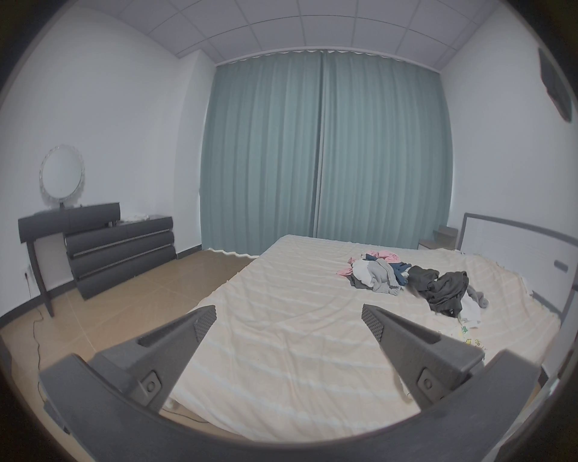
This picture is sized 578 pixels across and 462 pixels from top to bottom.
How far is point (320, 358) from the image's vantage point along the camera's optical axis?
0.310 m

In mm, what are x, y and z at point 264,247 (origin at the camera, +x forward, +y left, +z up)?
(2016, 319, -213)

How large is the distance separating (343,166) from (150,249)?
91.45 inches

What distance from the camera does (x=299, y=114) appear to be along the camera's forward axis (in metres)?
1.561

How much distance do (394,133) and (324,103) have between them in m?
0.877

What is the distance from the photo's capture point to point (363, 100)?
1.385 m

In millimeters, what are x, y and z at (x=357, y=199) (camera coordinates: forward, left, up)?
(1652, -772, 357)

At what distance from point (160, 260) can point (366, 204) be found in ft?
7.972

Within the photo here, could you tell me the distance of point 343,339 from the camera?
379mm

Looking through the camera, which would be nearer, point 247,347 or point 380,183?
point 247,347

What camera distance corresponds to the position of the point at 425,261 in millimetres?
986

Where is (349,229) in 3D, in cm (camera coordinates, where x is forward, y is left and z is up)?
(173.3, -69.8, 2.6)

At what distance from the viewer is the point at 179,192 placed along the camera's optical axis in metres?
1.658

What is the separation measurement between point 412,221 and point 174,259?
3.007 metres

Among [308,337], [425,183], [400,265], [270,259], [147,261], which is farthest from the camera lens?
[425,183]

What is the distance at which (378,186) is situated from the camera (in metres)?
1.574

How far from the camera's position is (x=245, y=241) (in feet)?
6.746

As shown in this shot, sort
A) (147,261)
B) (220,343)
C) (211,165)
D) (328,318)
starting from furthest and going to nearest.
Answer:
(211,165)
(147,261)
(328,318)
(220,343)

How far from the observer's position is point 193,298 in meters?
1.091

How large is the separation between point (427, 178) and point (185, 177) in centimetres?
296.5

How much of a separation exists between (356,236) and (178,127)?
2460mm

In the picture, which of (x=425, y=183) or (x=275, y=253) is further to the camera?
(x=425, y=183)
